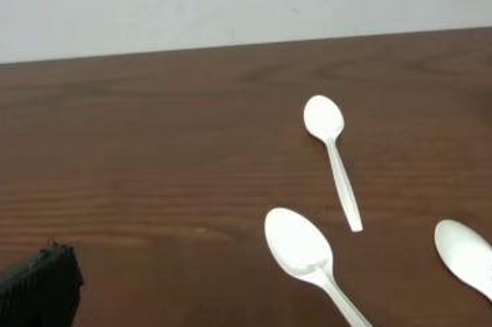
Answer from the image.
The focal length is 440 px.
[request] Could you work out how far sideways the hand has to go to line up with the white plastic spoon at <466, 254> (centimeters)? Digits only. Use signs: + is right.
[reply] 12.2
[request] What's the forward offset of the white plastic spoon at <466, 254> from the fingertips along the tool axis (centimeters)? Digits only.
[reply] 14.7
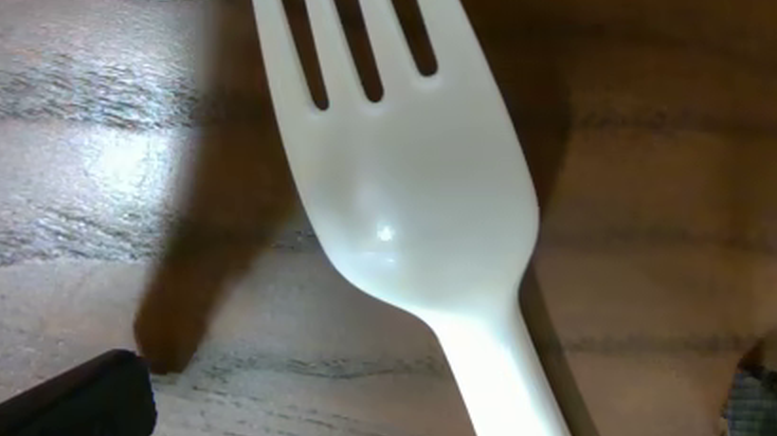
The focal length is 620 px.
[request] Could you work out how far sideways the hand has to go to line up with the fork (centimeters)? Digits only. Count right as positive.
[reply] -0.3
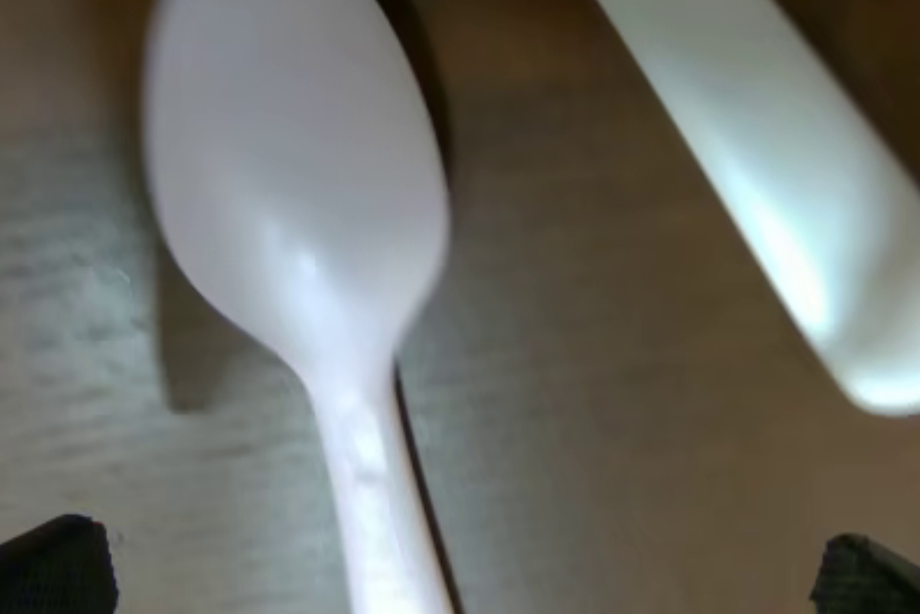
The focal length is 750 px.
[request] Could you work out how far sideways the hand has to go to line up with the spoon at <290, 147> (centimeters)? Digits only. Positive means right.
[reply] -1.9
